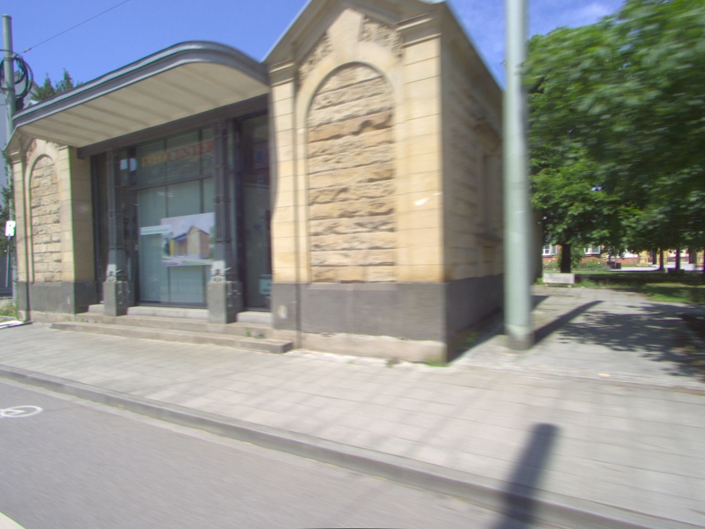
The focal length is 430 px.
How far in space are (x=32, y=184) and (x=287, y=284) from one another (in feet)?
29.7

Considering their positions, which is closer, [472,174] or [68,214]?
[472,174]

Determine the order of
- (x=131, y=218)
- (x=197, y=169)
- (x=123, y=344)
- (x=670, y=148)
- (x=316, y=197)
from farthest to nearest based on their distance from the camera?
(x=131, y=218) → (x=197, y=169) → (x=123, y=344) → (x=316, y=197) → (x=670, y=148)

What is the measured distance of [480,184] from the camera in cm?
743

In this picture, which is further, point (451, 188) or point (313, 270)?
point (313, 270)

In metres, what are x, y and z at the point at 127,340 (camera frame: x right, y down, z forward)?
(-4.32, 1.40, 8.27)

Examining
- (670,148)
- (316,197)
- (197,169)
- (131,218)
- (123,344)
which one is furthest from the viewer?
(131,218)

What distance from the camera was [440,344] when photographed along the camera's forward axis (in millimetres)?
5633

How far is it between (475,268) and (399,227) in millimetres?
1865

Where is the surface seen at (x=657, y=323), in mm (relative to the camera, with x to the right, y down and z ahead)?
(5435, 1010, 7725)

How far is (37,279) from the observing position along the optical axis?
11.4 m

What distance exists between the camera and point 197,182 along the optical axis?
9.14 meters

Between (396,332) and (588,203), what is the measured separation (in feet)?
46.4

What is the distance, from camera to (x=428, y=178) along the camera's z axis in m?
5.73

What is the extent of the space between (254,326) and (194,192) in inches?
137

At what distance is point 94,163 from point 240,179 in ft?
16.3

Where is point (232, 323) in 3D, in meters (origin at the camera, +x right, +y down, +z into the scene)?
(-2.15, 1.03, 7.72)

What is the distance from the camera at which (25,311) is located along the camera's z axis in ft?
37.8

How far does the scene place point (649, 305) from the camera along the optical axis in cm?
1005

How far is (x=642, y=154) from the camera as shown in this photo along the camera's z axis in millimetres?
5368

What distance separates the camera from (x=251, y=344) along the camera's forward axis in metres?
6.92

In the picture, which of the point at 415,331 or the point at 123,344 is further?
the point at 123,344

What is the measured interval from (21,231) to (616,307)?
49.4 ft
